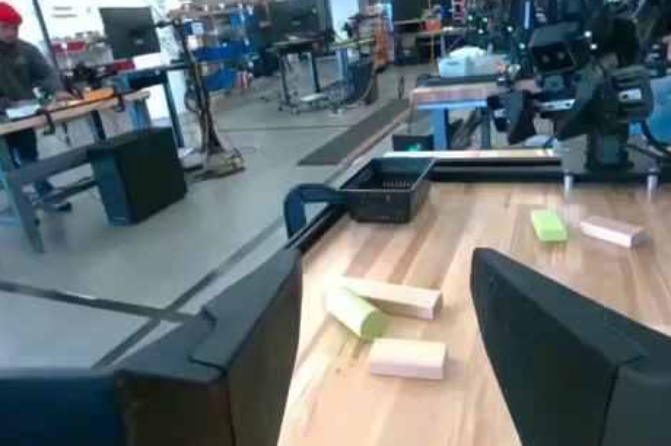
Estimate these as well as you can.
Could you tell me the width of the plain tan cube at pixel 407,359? 2.8 centimetres
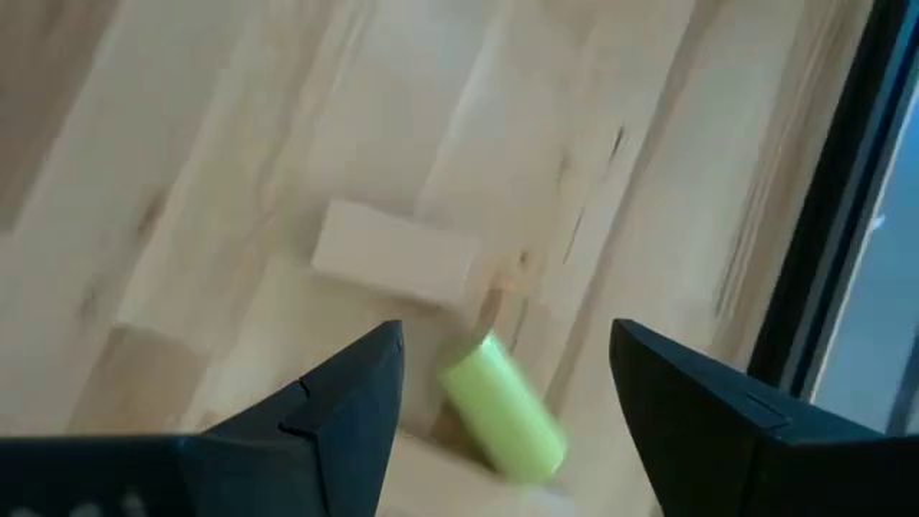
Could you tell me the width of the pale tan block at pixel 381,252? 2.9 centimetres
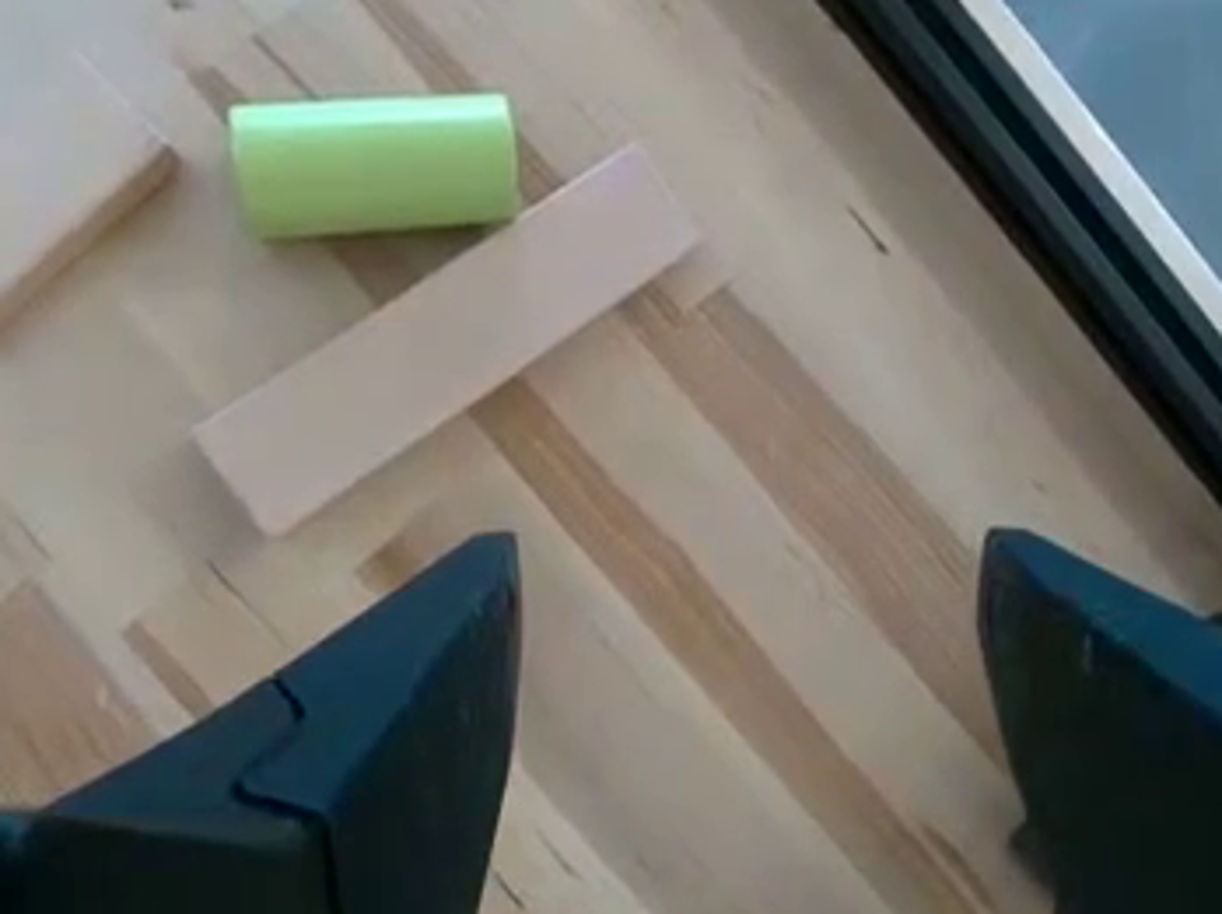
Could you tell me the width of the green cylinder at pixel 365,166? 2.8 centimetres
